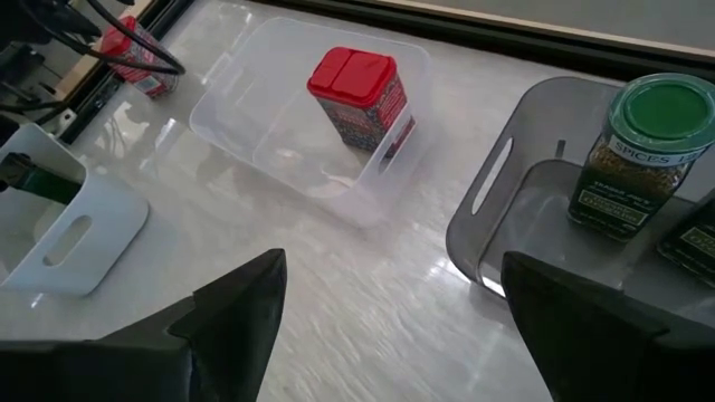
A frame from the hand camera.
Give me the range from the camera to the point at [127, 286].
Around 38.9 centimetres.
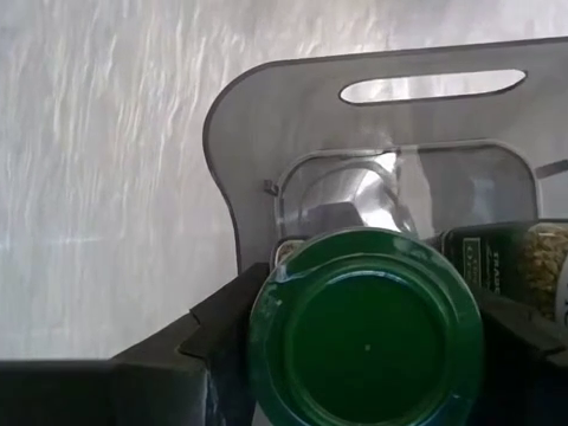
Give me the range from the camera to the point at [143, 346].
Around 6.4 centimetres.
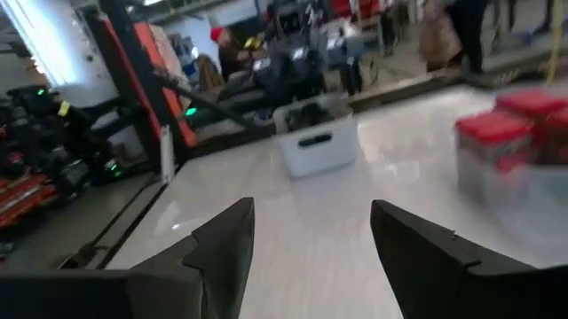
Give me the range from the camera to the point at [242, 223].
Around 8.4 centimetres.
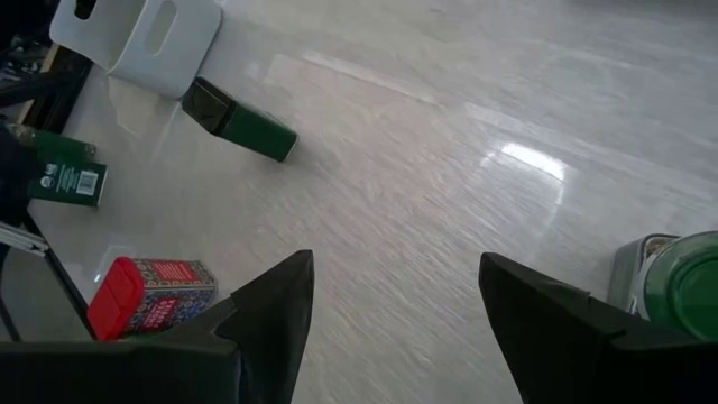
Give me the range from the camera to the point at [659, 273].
Around 11.9 centimetres.
